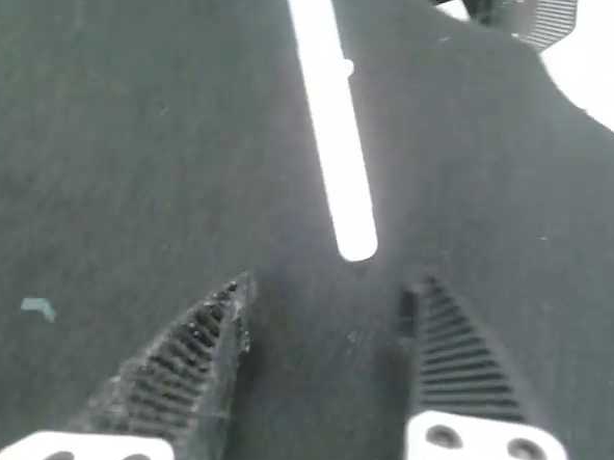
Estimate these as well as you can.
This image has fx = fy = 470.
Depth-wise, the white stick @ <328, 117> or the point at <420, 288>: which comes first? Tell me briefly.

The point at <420, 288> is the nearer one.

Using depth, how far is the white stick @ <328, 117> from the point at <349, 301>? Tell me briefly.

approx 6.1 centimetres

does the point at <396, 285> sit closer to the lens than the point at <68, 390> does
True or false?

False

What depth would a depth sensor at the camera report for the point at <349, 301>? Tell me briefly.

Somewhere near 14.9 centimetres.

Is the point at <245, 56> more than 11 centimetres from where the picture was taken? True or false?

True

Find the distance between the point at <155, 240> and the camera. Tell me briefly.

Approximately 13.0 centimetres.

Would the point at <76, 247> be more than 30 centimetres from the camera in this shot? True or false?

False

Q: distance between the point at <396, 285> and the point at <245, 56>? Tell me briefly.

About 8.9 centimetres apart.

